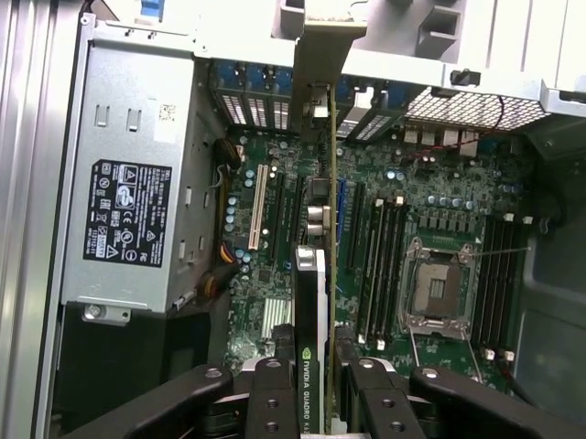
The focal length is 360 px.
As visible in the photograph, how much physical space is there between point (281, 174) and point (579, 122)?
0.817ft

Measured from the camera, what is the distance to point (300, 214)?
374 mm

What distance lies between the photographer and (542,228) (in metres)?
0.37

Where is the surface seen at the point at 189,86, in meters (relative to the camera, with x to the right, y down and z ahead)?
(-0.065, -0.088, 0.228)

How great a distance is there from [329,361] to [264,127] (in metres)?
0.28

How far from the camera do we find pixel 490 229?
1.252ft

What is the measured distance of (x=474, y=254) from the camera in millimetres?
381

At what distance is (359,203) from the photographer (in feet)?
1.23

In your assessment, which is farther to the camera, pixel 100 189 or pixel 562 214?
pixel 562 214

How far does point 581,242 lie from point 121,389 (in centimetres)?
38.9

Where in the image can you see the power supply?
(129, 183)

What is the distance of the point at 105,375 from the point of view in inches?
9.03

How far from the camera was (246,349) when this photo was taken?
375 millimetres

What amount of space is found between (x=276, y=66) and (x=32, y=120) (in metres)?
0.31

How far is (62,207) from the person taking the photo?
0.731ft

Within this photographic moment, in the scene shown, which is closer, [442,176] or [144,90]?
[144,90]

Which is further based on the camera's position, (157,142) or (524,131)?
(524,131)

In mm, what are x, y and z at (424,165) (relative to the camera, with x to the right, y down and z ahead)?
(139, -62, 377)
